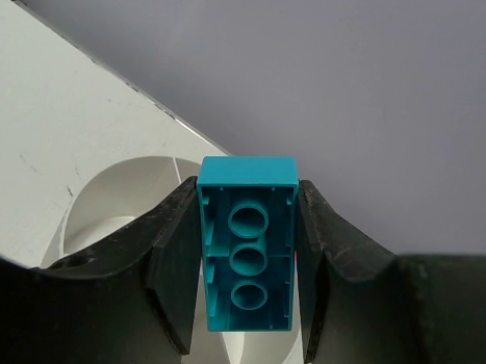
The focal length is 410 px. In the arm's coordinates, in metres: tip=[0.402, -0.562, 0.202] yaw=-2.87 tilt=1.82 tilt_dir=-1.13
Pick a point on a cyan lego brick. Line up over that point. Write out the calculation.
Cyan lego brick: at (247, 201)
Going straight down, the gripper lands at: (250, 188)
Offset right in the image ≈ -0.005 m
Offset up in the image ≈ -0.016 m
Image right, in the arm's axes = (cos(yaw), sin(yaw)) = (cos(-2.87), sin(-2.87)) = (-0.963, -0.268)
Image up, in the arm's axes = (-sin(yaw), cos(yaw)) = (0.268, -0.963)
Move = offset right × image right + offset up × image up = -0.005 × (-0.963, -0.268) + (-0.016) × (0.268, -0.963) = (0.001, 0.017) m
Goal = tip + move = (0.402, -0.562) + (0.001, 0.017) = (0.403, -0.545) m
Distance to move = √(0.001² + 0.017²) = 0.017 m
Lined up before moving (within 0.02 m)? 0.017 < 0.02, so yes
